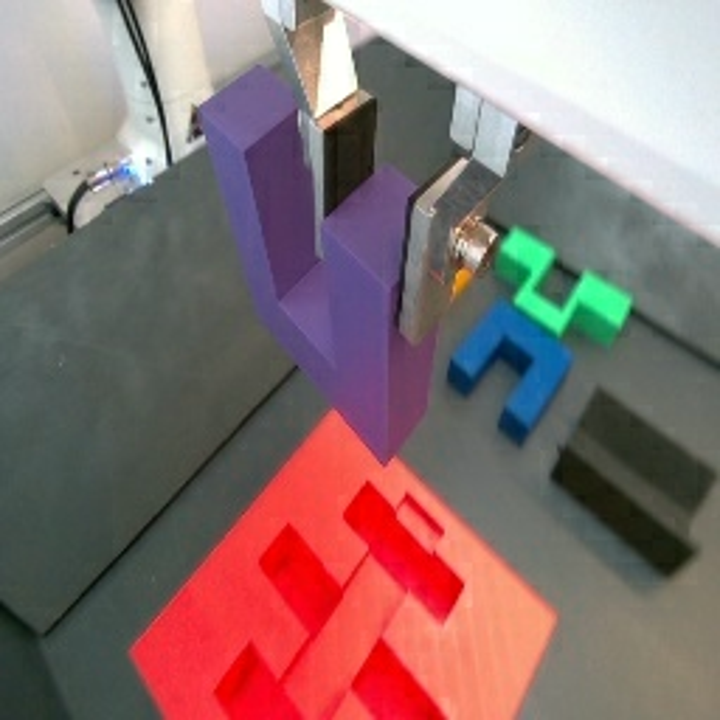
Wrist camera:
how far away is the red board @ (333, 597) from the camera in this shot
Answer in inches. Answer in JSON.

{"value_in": 14.5}

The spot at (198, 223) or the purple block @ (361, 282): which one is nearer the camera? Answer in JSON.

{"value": "purple block @ (361, 282)"}

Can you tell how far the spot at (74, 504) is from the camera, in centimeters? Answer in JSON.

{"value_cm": 39.1}

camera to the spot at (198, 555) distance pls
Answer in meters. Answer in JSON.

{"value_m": 0.415}

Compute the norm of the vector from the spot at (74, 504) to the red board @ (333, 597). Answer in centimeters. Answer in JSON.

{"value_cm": 24.0}

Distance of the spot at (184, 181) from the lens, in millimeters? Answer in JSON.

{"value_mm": 442}

